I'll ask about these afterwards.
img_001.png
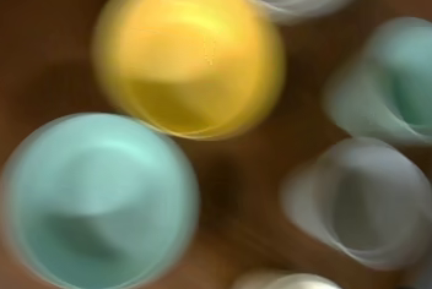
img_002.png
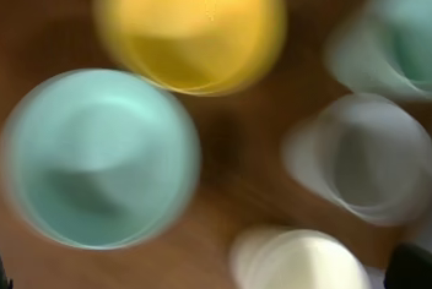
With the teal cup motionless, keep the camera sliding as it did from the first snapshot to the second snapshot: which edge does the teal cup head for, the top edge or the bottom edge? the top edge
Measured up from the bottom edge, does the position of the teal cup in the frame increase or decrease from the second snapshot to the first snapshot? decrease
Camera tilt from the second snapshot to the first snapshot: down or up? up
